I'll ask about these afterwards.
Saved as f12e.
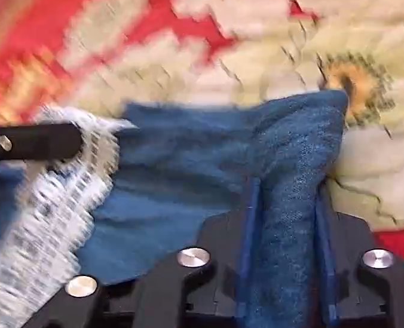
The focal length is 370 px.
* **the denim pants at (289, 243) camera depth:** 10 centimeters
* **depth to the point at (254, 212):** 10 centimeters
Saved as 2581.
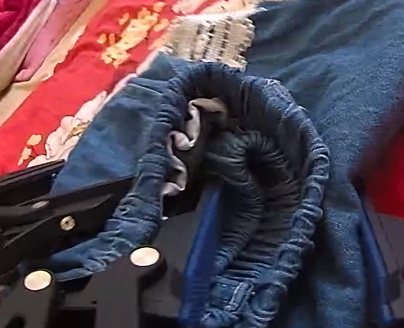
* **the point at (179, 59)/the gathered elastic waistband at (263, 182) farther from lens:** The point at (179, 59)
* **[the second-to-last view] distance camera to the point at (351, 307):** 7 centimeters
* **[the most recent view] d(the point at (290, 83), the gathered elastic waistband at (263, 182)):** 5 centimeters
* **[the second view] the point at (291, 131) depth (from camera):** 11 centimeters
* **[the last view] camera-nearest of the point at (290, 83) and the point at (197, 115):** The point at (197, 115)
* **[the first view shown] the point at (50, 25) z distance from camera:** 40 centimeters
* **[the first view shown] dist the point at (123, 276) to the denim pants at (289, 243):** 7 centimeters
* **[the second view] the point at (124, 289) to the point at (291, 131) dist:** 7 centimeters
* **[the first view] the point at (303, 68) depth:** 16 centimeters
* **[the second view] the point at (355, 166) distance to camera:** 10 centimeters
